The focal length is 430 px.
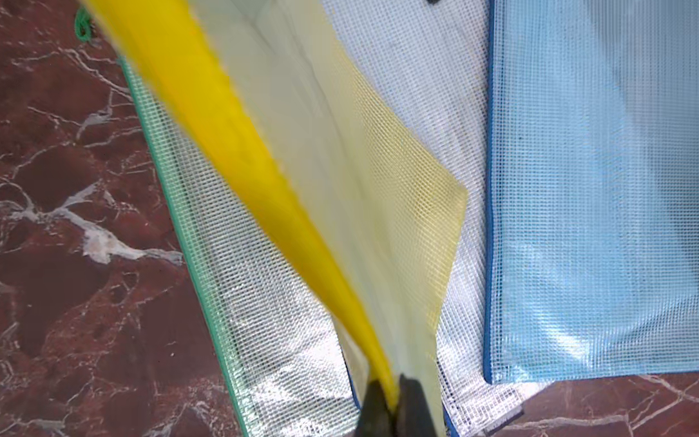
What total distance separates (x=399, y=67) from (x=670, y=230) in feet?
0.863

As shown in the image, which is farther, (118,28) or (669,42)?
(669,42)

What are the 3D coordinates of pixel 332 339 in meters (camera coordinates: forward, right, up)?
(0.337, -0.011, -0.080)

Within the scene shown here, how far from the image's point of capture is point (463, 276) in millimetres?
337

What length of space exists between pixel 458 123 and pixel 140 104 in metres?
0.228

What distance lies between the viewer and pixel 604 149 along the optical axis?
1.090 feet

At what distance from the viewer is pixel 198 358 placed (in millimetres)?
334

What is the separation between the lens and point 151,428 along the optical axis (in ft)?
1.110

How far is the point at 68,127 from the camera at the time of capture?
0.311m

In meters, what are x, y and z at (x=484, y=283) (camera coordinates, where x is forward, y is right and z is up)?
(0.339, 0.106, -0.046)

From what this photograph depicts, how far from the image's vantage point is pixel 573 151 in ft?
1.084

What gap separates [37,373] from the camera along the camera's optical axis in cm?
33.0

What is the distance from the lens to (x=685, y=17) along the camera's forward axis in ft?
1.061

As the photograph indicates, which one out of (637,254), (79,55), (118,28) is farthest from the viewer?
(637,254)

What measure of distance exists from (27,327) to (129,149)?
0.128 meters

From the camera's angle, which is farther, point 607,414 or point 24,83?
point 607,414

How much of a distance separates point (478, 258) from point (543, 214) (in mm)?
62
